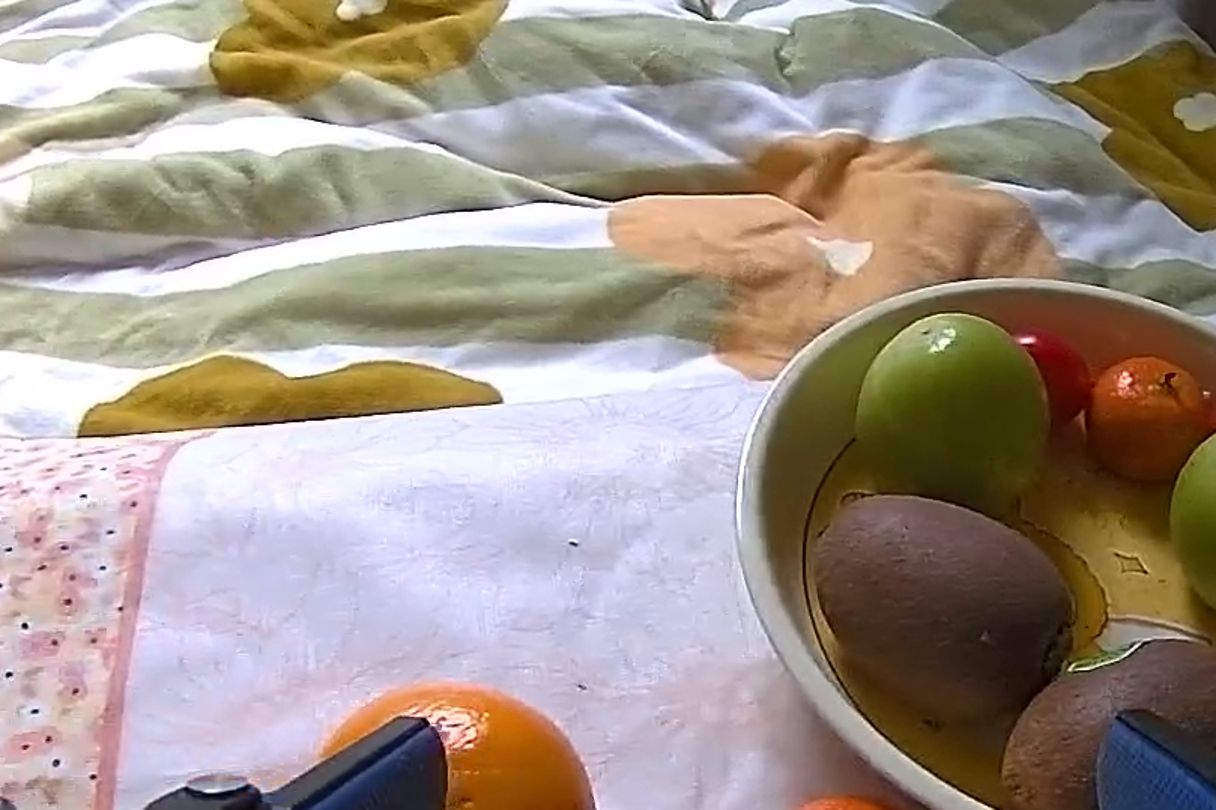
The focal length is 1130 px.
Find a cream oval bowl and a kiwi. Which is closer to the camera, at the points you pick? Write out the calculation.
Cream oval bowl: pixel (801, 432), depth ≈ 30.7 cm
Kiwi: pixel (952, 609), depth ≈ 25.5 cm
Comparison: 25.5 < 30.7
Closer: kiwi
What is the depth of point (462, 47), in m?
0.775
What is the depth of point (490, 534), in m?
0.307
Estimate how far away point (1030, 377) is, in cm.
29.7
